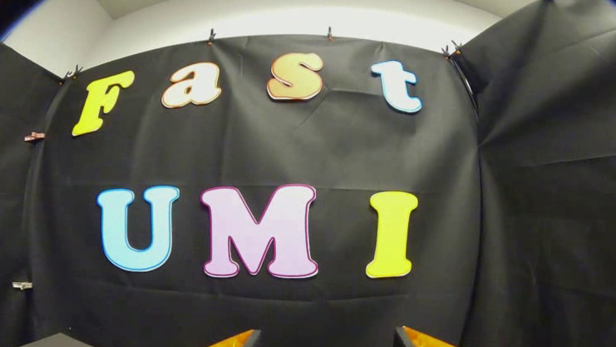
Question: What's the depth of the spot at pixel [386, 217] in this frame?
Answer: 80.7 centimeters.

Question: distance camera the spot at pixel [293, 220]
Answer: Maybe 79.9 centimeters.

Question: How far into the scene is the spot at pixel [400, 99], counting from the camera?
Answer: The depth is 94.8 centimeters.

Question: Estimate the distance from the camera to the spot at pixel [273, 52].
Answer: 99.2 centimeters or so.

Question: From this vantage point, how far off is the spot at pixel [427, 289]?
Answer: Looks like 73.4 centimeters.

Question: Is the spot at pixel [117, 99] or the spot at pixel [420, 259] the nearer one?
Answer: The spot at pixel [420, 259] is closer.

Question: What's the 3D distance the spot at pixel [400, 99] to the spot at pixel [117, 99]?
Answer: Around 112.0 centimeters.

